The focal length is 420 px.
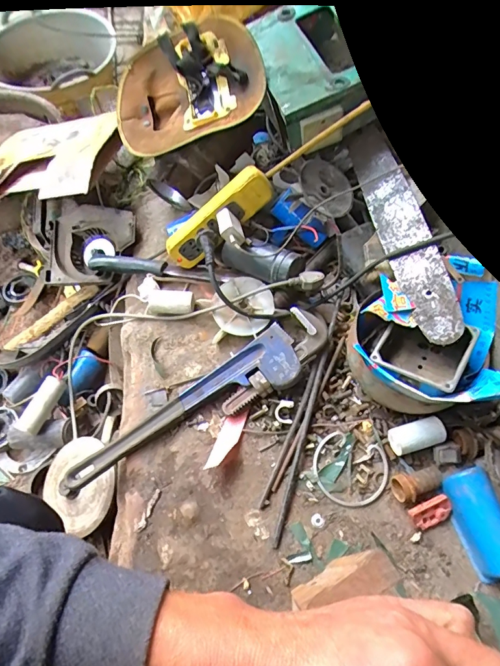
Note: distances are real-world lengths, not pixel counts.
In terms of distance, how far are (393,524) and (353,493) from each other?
5.8cm

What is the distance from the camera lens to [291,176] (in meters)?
0.64

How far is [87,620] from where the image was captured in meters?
0.20

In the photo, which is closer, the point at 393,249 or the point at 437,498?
the point at 437,498

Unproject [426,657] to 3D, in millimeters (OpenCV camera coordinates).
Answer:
(78, 143, 184)

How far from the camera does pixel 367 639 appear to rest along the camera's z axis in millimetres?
196

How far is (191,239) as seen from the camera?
0.66 m

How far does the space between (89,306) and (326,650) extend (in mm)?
717

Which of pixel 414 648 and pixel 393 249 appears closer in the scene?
pixel 414 648

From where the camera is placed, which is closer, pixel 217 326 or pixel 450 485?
pixel 450 485

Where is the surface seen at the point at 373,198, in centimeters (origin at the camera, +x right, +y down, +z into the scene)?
(19.2, -20.9, 64.7)

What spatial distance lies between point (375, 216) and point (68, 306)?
0.60 meters

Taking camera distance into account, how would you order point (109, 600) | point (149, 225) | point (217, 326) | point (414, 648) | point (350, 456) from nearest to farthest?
1. point (414, 648)
2. point (109, 600)
3. point (350, 456)
4. point (217, 326)
5. point (149, 225)

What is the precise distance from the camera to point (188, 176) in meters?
0.71

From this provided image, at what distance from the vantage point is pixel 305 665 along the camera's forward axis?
191mm

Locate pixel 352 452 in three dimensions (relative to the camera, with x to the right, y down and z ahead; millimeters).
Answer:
(137, 161, 560)

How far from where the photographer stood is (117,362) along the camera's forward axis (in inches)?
31.32

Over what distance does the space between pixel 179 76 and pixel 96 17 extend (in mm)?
840

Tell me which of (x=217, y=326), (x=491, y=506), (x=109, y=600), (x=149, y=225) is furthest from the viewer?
(x=149, y=225)

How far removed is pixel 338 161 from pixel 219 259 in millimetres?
251

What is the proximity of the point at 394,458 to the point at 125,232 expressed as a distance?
23.20 inches

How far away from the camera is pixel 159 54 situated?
0.65 meters

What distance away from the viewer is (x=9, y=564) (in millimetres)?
218
